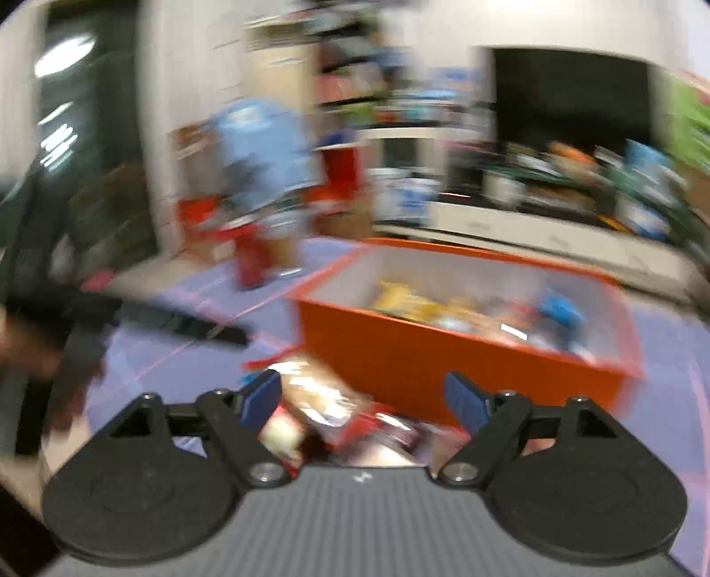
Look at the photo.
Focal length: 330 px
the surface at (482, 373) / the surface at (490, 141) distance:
1.77 meters
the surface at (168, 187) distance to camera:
1.84 meters
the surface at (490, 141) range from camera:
1.61 meters
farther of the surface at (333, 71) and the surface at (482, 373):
The surface at (333, 71)
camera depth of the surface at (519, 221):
1.40 meters
